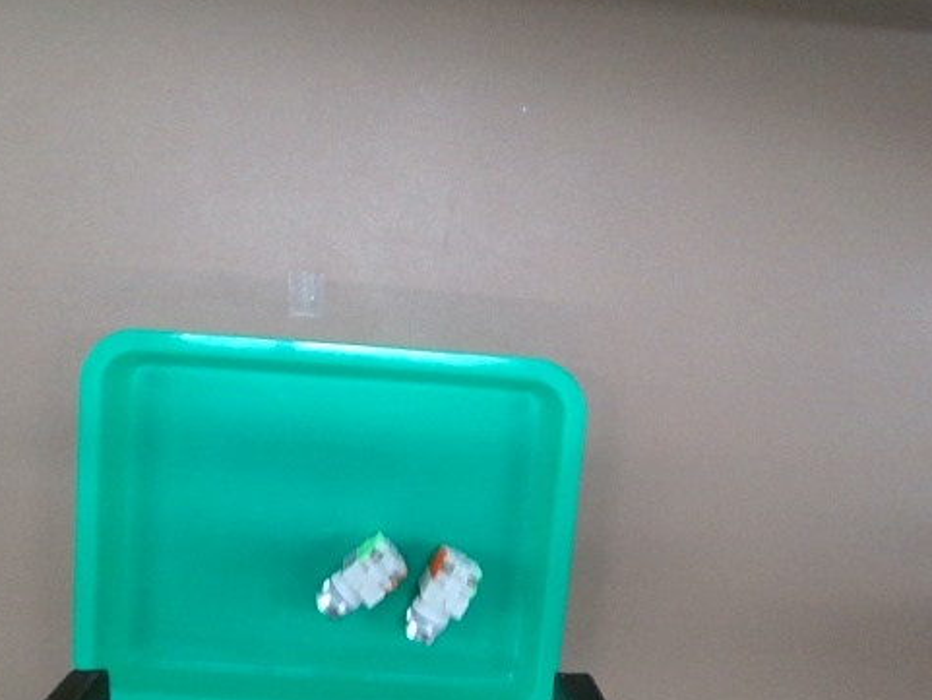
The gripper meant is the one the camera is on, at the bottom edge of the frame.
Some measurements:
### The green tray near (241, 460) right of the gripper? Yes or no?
No.

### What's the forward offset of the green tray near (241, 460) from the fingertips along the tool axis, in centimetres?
About 36.7 centimetres.

